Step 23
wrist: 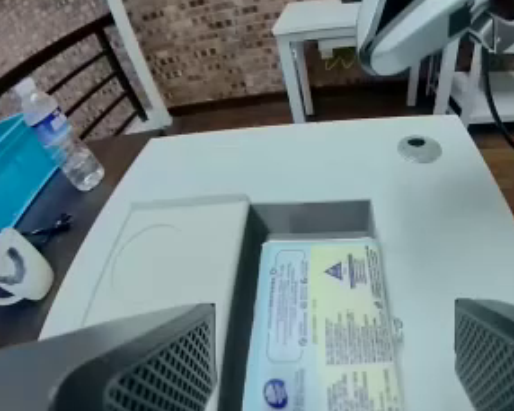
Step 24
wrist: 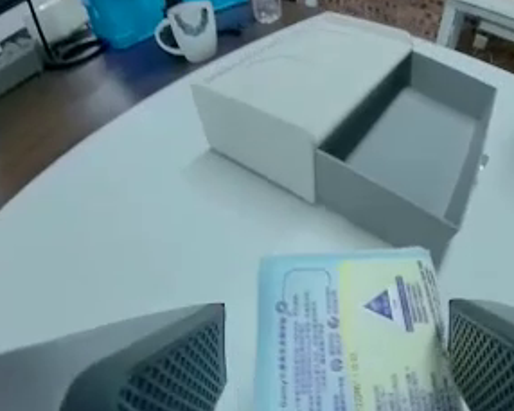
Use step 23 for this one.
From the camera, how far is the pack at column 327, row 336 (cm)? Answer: 15.6cm
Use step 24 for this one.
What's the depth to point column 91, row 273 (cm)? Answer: 23.8cm
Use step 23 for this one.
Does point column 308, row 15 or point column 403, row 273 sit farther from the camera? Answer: point column 308, row 15
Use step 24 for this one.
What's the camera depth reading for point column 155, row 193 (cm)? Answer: 28.3cm
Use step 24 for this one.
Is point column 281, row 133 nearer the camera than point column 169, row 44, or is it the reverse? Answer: point column 281, row 133
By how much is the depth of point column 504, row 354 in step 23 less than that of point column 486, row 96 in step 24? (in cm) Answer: 19.8cm
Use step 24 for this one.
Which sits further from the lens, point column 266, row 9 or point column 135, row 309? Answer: point column 266, row 9
